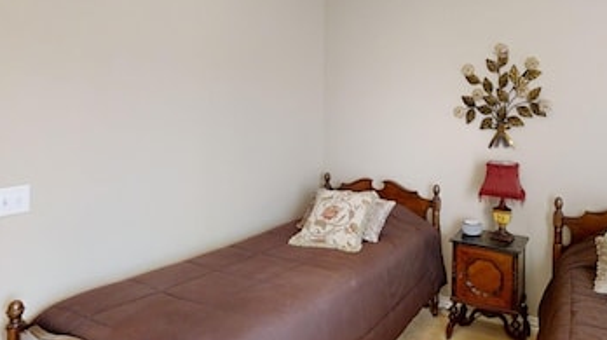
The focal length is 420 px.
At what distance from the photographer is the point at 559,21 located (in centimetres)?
250

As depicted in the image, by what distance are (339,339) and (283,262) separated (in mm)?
582

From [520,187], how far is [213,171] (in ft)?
6.81

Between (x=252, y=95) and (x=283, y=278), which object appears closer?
(x=283, y=278)

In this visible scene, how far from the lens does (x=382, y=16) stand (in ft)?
11.1

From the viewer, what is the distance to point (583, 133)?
2.44 m

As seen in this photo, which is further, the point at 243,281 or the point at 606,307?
the point at 243,281

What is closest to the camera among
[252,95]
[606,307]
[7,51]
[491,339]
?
[606,307]

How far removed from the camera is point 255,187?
329cm

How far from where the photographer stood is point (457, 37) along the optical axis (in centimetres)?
296

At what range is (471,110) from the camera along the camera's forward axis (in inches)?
115

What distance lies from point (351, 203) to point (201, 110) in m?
1.15

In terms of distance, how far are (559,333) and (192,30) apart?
2.61m

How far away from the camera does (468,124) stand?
117 inches

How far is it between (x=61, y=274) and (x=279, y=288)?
1.04m

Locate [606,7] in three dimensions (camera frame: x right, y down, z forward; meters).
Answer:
(1.94, -1.05, 2.31)

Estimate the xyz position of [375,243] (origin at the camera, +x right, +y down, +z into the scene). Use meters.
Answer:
(0.51, 0.49, 2.80)

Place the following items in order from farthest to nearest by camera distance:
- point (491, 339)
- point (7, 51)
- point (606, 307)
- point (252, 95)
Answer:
1. point (252, 95)
2. point (491, 339)
3. point (7, 51)
4. point (606, 307)

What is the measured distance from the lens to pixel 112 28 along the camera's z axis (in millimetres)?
2456

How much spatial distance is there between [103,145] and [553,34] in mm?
2794

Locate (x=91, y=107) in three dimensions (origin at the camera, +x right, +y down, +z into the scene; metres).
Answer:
(-1.01, -0.32, 2.42)

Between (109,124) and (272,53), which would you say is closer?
(109,124)

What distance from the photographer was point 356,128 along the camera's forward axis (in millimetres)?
3620
